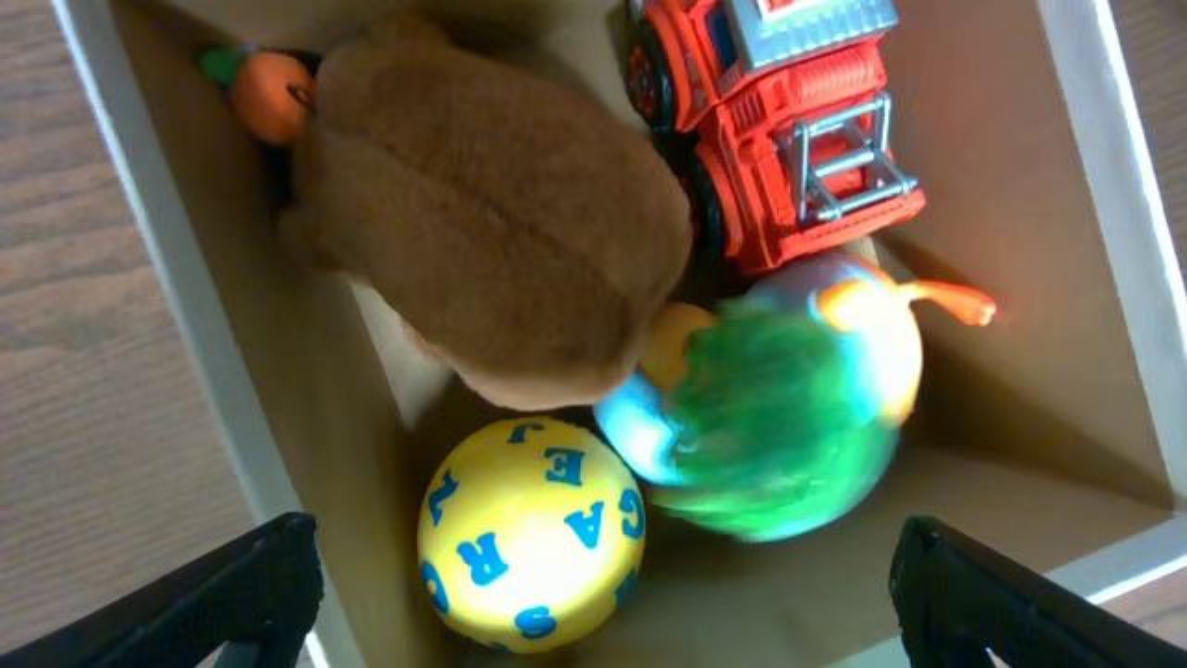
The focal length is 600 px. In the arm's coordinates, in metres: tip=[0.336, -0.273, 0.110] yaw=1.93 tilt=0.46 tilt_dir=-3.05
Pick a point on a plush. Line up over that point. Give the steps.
Plush: at (492, 203)
Going straight down, the gripper lands at: (565, 463)
Gap right in the picture ≈ -0.017 m
Gap up in the picture ≈ 0.060 m
Picture right, in the arm's axes = (cos(yaw), sin(yaw)) = (cos(1.93), sin(1.93)) = (-0.352, 0.936)
Picture up, in the arm's axes = (-sin(yaw), cos(yaw)) = (-0.936, -0.352)
Move = gap right * picture right + gap up * picture up = -0.017 * (-0.352, 0.936) + 0.060 * (-0.936, -0.352) = (-0.050, -0.037) m
New position = tip + move = (0.336, -0.273) + (-0.050, -0.037) = (0.286, -0.310) m
Length of the move = sqrt((-0.050)^2 + (-0.037)^2) = 0.062 m
Lined up before moving (within 0.02 m)? 0.062 >= 0.02, so no
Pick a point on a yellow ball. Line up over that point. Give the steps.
Yellow ball: at (533, 526)
Going straight down, the gripper lands at: (565, 463)
Gap right in the picture ≈ -0.008 m
Gap up in the picture ≈ -0.013 m
Picture right, in the arm's axes = (cos(yaw), sin(yaw)) = (cos(1.93), sin(1.93)) = (-0.352, 0.936)
Picture up, in the arm's axes = (-sin(yaw), cos(yaw)) = (-0.936, -0.352)
Move = gap right * picture right + gap up * picture up = -0.008 * (-0.352, 0.936) + (-0.013) * (-0.936, -0.352) = (0.015, -0.003) m
New position = tip + move = (0.336, -0.273) + (0.015, -0.003) = (0.351, -0.276) m
Length of the move = sqrt(0.015^2 + (-0.003)^2) = 0.015 m
Lined up before moving (within 0.02 m)? 0.015 < 0.02, so yes
